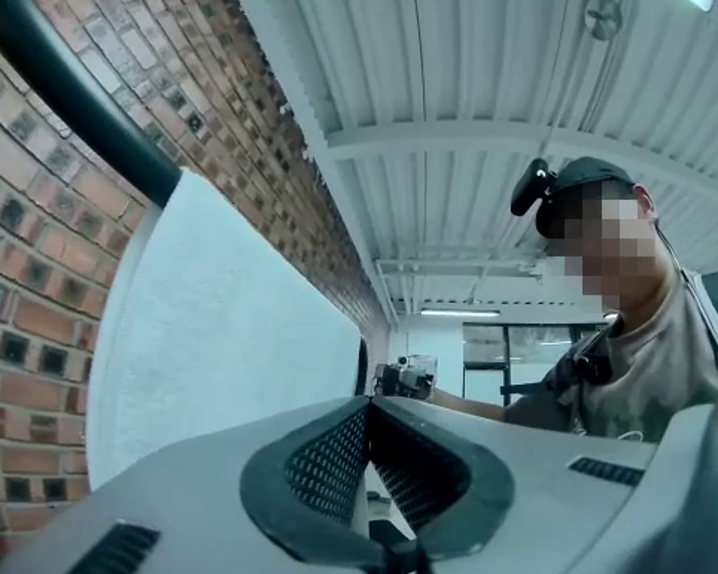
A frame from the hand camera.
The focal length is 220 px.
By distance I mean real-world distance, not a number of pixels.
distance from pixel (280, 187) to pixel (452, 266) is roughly 2.1 metres
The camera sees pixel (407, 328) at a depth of 4.0 metres.
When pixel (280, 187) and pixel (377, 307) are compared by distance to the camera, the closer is pixel (280, 187).
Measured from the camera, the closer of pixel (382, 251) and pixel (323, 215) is pixel (323, 215).
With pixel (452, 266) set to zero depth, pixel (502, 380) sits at 1.1 metres.
